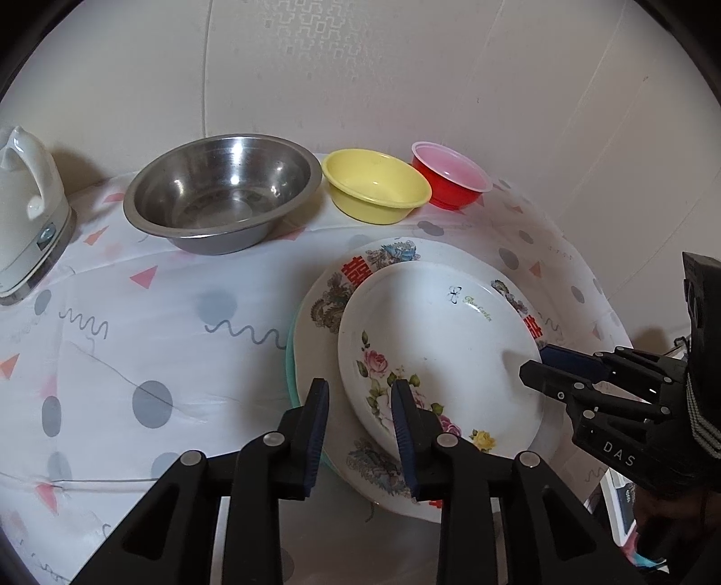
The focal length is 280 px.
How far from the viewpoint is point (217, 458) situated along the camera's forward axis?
0.071 m

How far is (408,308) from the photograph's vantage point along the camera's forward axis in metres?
0.200

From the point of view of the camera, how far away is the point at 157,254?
188mm

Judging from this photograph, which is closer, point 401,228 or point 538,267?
point 401,228

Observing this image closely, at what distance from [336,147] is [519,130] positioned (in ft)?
1.332

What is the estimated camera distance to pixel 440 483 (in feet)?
0.211

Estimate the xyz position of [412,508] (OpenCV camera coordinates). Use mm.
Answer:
(26, 93, 107)

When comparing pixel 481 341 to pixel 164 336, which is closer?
pixel 164 336

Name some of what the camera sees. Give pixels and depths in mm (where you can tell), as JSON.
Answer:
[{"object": "steel bowl", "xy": [221, 189], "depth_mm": 246}, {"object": "yellow bowl", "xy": [376, 184], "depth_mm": 306}, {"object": "red bowl", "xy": [450, 176]}]

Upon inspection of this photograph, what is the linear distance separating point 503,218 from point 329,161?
0.270 m

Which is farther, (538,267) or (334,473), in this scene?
(538,267)

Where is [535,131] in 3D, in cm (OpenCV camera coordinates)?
(39.8, -41.2, 42.5)

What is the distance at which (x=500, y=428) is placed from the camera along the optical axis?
0.158 meters

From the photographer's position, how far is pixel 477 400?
174 mm

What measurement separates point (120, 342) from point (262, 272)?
0.410 feet

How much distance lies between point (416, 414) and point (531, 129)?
66.1 cm

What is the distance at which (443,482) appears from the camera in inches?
2.53

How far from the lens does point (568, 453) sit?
17.7 centimetres
